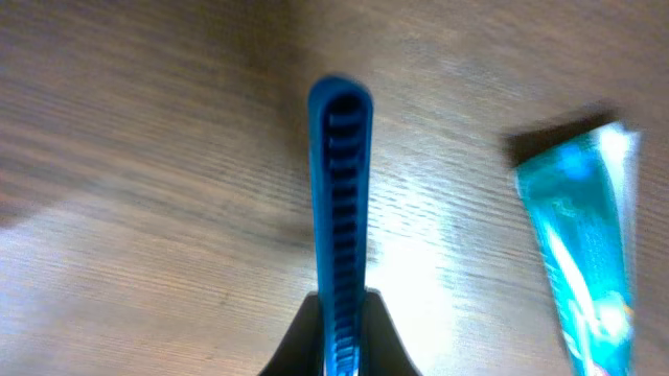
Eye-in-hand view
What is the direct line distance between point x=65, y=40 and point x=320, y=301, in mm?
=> roughly 99 mm
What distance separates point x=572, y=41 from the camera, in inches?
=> roughly 3.7 in
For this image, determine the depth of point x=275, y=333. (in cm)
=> roughly 15.0 cm
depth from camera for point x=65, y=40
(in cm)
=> roughly 9.2 cm
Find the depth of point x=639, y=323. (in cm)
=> roughly 15.0 cm
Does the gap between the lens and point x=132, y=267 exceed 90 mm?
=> yes
